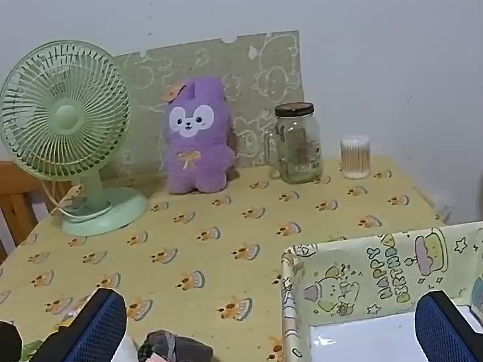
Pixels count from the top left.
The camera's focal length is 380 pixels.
the purple plush bunny measured width: 12 centimeters
deeper object, the green desk fan vs the purple plush bunny: the purple plush bunny
